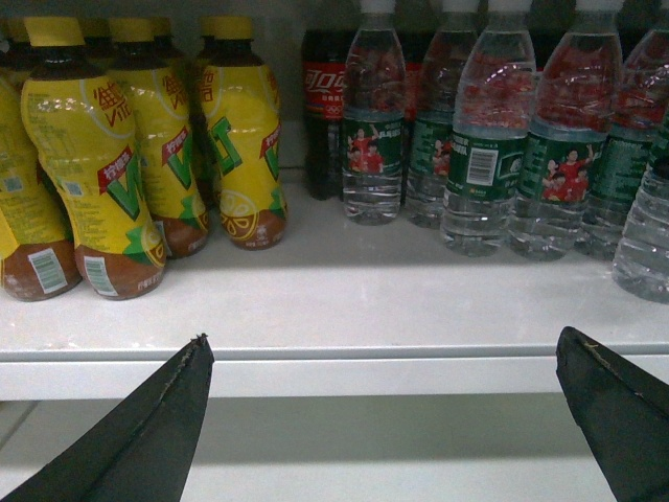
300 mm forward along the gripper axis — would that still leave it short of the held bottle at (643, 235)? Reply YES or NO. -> NO.
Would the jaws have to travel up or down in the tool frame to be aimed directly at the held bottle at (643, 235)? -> Down.
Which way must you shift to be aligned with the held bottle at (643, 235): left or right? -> Right.
